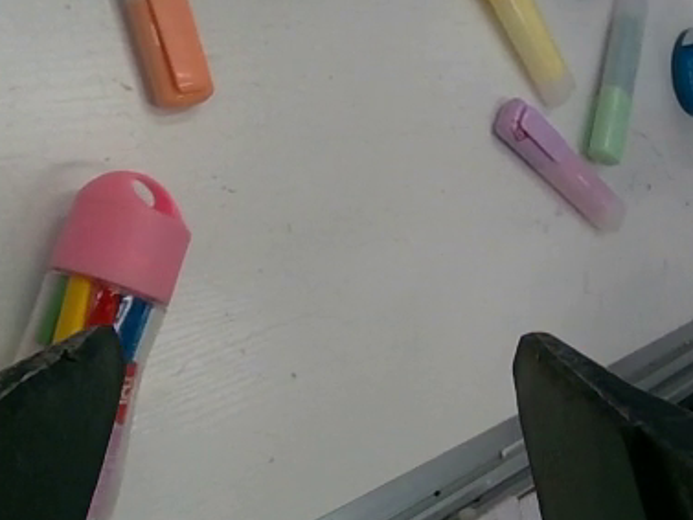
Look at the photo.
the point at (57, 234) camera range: 260 mm.
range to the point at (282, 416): 319 mm.
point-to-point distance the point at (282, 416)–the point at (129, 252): 118 mm.
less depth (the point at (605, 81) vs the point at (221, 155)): The point at (221, 155).
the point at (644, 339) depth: 493 mm.
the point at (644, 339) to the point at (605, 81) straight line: 176 mm.
